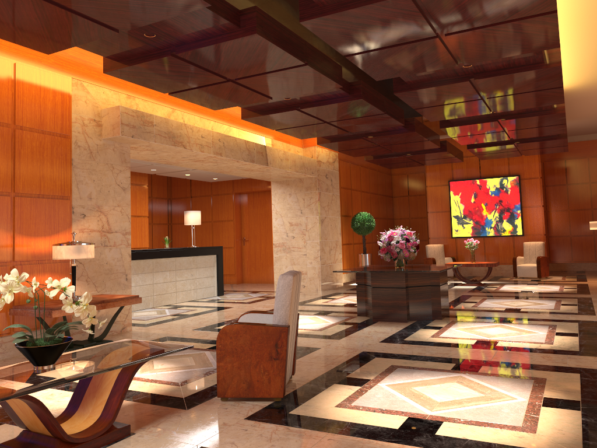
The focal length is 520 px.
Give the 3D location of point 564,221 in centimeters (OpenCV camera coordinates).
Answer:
(827, 58, 1608)

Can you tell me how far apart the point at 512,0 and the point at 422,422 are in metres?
3.62

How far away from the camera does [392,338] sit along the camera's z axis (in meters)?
6.25

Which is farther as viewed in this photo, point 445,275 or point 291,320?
point 445,275

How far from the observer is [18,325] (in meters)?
3.11

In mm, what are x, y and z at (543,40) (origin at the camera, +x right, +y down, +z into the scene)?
(2643, -1754, 5570)

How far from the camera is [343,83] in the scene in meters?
7.56

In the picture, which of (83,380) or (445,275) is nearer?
(83,380)

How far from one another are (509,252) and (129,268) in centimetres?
1116

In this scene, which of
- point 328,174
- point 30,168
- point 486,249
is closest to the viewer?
point 30,168

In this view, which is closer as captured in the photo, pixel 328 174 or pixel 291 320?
pixel 291 320

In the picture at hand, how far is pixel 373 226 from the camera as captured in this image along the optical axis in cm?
1424

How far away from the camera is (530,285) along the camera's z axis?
39.3 ft

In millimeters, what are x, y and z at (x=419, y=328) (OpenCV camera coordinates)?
(1617, 1667, 6905)

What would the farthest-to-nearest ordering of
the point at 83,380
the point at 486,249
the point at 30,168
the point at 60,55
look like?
the point at 486,249 > the point at 60,55 > the point at 30,168 > the point at 83,380

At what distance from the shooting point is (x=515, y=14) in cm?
489

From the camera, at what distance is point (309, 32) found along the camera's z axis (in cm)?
734

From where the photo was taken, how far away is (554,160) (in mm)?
16318

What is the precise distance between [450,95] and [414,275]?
271cm

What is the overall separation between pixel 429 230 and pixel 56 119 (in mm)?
11854

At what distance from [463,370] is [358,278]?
355 cm

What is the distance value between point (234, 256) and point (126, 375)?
11759mm

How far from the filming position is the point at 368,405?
378cm
